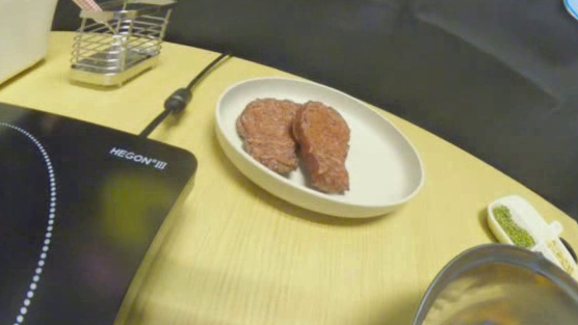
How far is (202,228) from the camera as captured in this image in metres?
0.21

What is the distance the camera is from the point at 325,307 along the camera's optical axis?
0.621ft

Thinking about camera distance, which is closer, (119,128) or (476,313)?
(476,313)

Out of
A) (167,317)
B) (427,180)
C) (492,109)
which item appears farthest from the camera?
(492,109)

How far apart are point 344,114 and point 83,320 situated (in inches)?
14.16

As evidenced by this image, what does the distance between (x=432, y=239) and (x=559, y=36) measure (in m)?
0.48

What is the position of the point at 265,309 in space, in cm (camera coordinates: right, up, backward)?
(-1.6, -9.6, -17.6)

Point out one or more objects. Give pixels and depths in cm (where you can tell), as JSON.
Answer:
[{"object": "cable", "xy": [178, 99]}, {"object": "white plate", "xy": [386, 171], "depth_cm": 33.8}, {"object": "wire rack", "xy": [121, 42]}, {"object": "steel pot", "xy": [510, 306], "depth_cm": 19.0}]

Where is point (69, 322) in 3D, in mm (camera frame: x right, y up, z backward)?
(-90, -60, -95)

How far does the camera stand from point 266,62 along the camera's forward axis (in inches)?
20.63

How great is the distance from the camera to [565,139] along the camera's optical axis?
0.49m

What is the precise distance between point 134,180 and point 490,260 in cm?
22.3

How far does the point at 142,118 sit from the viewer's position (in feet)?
0.98

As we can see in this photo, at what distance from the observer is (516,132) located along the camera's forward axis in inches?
20.09

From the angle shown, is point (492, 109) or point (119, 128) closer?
point (119, 128)

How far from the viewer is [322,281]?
207mm

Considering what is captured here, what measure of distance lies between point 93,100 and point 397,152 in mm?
339

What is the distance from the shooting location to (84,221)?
13.6cm
